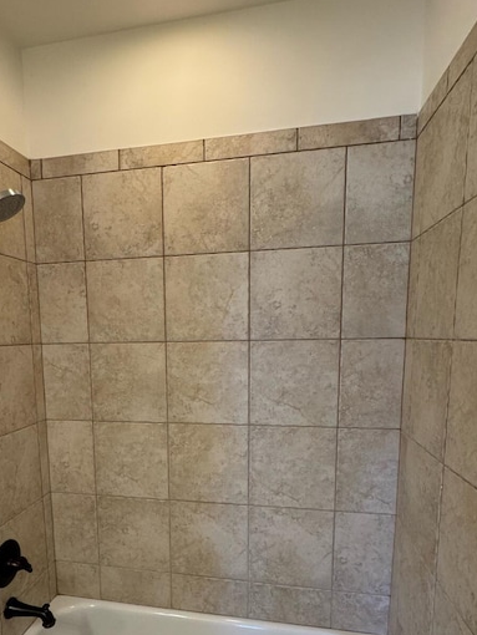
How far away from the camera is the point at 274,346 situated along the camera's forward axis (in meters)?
1.62

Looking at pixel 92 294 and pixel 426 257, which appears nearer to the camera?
pixel 426 257

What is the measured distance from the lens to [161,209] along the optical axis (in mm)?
1681

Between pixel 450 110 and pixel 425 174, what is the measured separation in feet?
0.68

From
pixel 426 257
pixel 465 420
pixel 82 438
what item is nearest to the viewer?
pixel 465 420

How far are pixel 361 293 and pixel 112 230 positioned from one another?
3.07 feet

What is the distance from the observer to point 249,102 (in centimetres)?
168

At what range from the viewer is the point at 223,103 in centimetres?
169

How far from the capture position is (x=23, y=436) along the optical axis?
4.95 ft

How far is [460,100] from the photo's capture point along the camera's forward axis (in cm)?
126

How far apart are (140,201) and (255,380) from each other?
79cm

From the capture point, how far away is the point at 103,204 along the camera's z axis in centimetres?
171

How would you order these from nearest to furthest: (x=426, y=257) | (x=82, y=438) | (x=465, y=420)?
1. (x=465, y=420)
2. (x=426, y=257)
3. (x=82, y=438)

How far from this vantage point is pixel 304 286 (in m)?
1.62

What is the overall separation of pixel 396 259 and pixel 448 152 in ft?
1.22

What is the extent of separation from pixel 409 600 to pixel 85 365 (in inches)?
55.3

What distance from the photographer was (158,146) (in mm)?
1700

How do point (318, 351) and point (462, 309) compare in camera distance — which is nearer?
point (462, 309)

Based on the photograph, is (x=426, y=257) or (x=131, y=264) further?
(x=131, y=264)

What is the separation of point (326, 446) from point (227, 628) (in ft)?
2.78

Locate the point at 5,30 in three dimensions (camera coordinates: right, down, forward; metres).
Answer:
(-0.83, -0.99, 1.65)

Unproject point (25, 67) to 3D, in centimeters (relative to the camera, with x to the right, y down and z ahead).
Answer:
(-82, -92, 176)

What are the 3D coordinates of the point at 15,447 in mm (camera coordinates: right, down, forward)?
(-819, 477, 1455)
